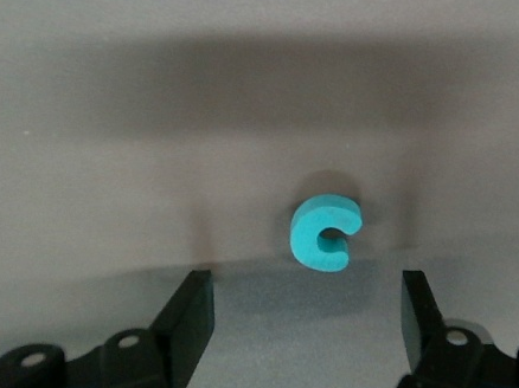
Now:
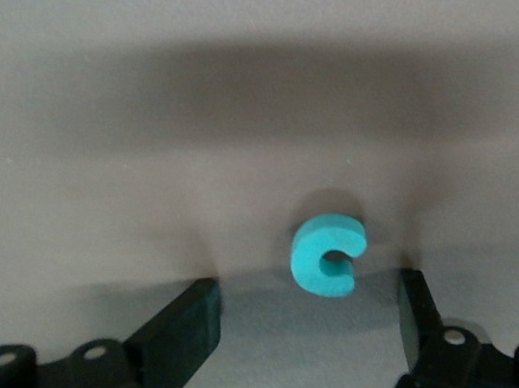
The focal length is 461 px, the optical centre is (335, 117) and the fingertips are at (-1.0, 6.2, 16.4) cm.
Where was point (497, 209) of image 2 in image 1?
[484, 195]
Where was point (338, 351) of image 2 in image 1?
[330, 324]
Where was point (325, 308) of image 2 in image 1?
[319, 282]
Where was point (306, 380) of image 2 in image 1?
[298, 350]
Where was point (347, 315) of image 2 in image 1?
[340, 289]
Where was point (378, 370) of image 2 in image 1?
[368, 343]
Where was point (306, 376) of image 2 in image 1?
[298, 346]
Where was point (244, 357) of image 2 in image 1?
[241, 327]
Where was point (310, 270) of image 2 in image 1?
[307, 246]
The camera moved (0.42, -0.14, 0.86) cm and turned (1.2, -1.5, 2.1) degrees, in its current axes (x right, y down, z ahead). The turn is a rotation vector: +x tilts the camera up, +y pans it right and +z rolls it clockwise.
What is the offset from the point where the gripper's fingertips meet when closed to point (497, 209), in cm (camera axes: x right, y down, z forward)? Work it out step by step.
Same point in image 1: (484, 195)
Lens distortion: small
Corrected for the turn = (484, 195) rotated by (-1.2, 1.5, -2.1) degrees = (501, 200)
Disparity in y = 200 - 209 = -9 px, too small to triangulate
Depth ~ 14.6 cm
Right of the camera = (x - centre x) * depth / focal length = (497 - 335) * 14.6 / 461 = 5.1 cm
Down from the camera = (y - centre y) * depth / focal length = (209 - 117) * 14.6 / 461 = 2.9 cm
Offset = (right, down, depth) - fingertips = (5.1, 2.9, 14.6) - (-1.0, 6.2, 16.4) = (6.1, -3.3, -1.8) cm
If I closed now, would that point be between the fingertips? no
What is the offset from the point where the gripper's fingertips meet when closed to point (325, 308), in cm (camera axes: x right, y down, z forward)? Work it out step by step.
Same point in image 1: (319, 282)
Lens distortion: small
Corrected for the turn = (319, 282) rotated by (-1.2, 1.5, -2.1) degrees = (337, 293)
Disparity in y = 293 - 308 = -15 px
Pixels from centre = 293 - 117 = 176 px
Depth = (focal length * move down - pixels from centre * move ahead) / disparity = (461 * (-0.14) - 176 * 0.86) / (-15) = (-64.54 - 151.36) / (-15) = -215.9 / (-15) = 14.4 cm
Right of the camera = (x - centre x) * depth / focal length = (325 - 335) * 14.4 / 461 = -0.3 cm
Down from the camera = (y - centre y) * depth / focal length = (308 - 117) * 14.4 / 461 = 6.0 cm
Offset = (right, down, depth) - fingertips = (-0.3, 6.0, 14.4) - (-1.0, 6.2, 16.4) = (0.7, -0.2, -2.0) cm
If I closed now, would that point be between the fingertips? yes
